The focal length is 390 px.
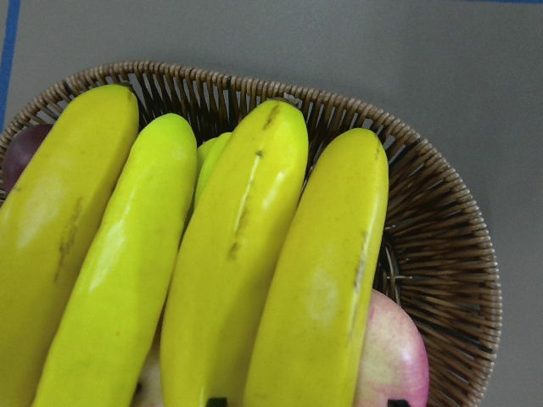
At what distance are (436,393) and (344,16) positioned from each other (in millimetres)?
231

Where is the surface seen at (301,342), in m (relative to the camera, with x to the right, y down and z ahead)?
(0.010, 0.048, 0.135)

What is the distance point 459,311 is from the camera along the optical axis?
0.208 meters

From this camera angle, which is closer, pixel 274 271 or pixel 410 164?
pixel 274 271

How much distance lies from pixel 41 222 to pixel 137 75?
111 mm

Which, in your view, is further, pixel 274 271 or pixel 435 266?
pixel 435 266

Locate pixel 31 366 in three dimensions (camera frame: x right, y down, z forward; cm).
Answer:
(-9.5, 6.5, 15.4)

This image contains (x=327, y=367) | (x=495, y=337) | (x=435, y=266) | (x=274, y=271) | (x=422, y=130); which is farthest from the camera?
(x=422, y=130)

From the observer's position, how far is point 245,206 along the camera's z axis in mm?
154

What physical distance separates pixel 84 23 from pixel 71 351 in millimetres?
239

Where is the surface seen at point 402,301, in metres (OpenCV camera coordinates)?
(0.079, 0.060, 0.237)

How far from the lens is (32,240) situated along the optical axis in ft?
0.515

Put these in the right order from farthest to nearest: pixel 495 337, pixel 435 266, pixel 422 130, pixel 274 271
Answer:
pixel 422 130 > pixel 435 266 > pixel 495 337 > pixel 274 271

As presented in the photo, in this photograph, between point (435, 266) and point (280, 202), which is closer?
point (280, 202)

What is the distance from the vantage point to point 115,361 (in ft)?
0.491

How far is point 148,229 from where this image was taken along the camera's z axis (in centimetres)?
16.3

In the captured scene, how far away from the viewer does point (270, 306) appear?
0.144 metres

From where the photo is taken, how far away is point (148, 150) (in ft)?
0.593

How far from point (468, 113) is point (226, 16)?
170 millimetres

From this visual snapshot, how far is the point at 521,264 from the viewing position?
233 mm

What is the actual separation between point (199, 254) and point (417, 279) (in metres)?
0.138

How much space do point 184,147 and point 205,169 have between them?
1.4cm

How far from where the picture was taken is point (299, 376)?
0.134 meters
